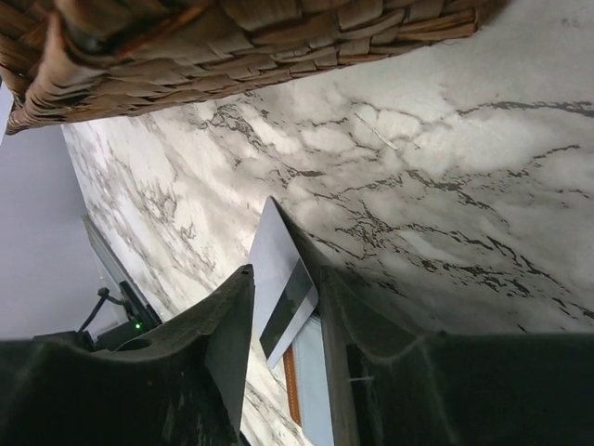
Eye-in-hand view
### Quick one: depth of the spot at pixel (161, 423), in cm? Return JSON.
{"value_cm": 5.7}

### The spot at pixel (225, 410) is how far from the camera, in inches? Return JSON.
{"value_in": 3.5}

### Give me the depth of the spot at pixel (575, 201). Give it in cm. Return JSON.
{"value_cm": 7.6}

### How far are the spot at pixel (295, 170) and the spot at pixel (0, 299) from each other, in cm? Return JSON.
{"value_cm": 75.9}

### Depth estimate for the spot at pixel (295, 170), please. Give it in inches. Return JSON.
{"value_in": 5.7}

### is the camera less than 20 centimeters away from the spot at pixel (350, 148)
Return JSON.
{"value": true}

